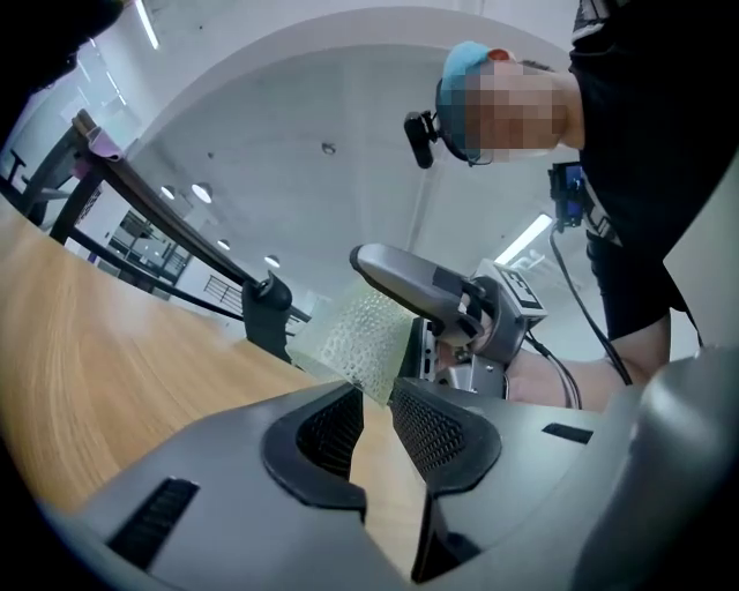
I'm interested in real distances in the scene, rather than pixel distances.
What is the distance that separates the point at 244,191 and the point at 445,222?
4.705 meters

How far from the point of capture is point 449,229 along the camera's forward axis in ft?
9.620

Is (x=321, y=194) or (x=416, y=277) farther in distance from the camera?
(x=321, y=194)

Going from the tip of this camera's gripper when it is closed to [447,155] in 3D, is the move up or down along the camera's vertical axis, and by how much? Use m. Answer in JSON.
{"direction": "up", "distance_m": 1.833}

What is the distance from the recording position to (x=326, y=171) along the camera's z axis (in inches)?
104.60

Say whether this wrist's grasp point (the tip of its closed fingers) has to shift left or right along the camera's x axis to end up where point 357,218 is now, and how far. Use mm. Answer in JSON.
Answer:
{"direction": "left", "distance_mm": 357}

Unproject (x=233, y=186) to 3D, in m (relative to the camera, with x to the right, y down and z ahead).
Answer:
(-3.499, -2.704, 3.258)

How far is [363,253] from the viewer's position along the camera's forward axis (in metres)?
0.109

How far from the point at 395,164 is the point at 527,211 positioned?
6.875 ft

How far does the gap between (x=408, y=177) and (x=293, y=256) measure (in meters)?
4.263

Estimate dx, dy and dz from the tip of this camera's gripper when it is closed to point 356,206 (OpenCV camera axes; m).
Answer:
(-0.354, -1.799, 3.113)

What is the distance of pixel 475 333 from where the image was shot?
111 millimetres

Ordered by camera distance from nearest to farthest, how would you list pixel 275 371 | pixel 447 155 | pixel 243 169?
pixel 275 371 < pixel 447 155 < pixel 243 169

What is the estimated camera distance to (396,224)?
3332 millimetres

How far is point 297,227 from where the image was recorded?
170.58 inches

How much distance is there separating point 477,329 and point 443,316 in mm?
27

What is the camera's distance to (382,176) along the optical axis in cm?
247.3

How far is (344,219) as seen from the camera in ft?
12.128

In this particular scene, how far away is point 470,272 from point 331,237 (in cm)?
355.1

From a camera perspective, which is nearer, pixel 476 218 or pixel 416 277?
pixel 416 277

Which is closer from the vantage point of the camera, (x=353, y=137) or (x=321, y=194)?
(x=353, y=137)

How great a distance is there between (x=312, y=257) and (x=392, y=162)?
12.551ft

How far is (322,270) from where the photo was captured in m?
5.427

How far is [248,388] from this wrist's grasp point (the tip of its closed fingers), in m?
0.300

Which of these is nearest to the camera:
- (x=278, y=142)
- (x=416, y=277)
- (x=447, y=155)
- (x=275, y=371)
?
(x=416, y=277)

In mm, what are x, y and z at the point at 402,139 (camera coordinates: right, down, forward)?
(382, -2078, 1864)

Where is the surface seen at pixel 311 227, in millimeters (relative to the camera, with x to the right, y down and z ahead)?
(-1629, -1730, 4244)
